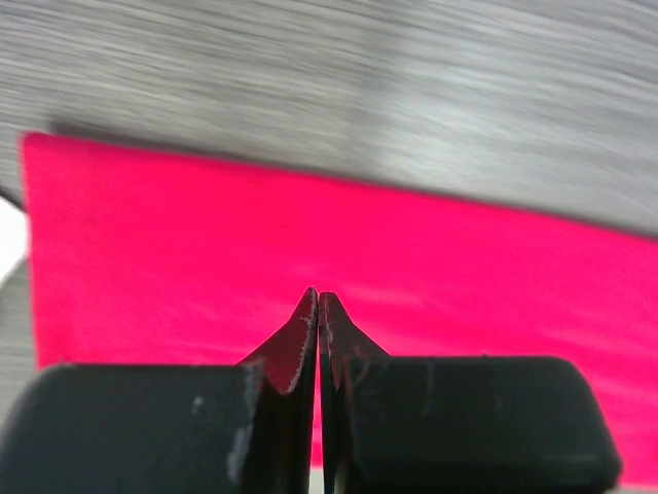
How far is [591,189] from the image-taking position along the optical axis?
0.174 metres

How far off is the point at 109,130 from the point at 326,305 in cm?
10.1

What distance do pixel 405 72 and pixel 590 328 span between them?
6.82 inches

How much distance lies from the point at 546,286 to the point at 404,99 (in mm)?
123

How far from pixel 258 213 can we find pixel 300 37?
0.068 meters

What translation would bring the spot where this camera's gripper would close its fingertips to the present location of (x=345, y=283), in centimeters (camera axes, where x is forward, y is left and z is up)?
(4.2, -1.1, 0.2)

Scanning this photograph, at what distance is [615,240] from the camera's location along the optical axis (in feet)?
0.623

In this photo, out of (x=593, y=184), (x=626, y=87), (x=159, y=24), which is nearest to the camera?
(x=159, y=24)

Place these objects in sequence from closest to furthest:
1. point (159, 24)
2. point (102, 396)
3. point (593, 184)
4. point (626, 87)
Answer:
point (102, 396) < point (159, 24) < point (626, 87) < point (593, 184)

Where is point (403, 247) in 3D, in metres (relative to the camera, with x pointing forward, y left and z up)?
(0.183, -0.033, 0.001)

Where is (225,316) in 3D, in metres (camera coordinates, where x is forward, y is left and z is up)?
(0.193, 0.050, -0.032)

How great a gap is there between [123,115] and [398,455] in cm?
15.1

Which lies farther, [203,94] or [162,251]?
[162,251]

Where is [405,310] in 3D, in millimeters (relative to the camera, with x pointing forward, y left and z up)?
(204, -38, -31)

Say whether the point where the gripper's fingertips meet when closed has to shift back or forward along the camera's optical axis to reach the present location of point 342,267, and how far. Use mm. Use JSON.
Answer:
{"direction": "forward", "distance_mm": 37}

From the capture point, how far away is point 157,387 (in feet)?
0.108

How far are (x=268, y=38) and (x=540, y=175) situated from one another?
12.1 cm

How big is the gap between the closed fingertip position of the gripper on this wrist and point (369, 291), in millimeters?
51

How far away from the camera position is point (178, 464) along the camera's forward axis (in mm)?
29

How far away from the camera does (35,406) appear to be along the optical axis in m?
0.032

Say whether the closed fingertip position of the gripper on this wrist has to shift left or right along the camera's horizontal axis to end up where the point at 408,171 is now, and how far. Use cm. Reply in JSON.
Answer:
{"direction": "right", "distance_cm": 3.5}

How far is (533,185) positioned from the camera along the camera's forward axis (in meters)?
0.171

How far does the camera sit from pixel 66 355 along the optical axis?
19.4cm

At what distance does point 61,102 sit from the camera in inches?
5.48

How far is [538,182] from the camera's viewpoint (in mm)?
170

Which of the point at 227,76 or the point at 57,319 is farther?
the point at 57,319

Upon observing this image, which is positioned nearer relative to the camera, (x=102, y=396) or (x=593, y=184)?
(x=102, y=396)
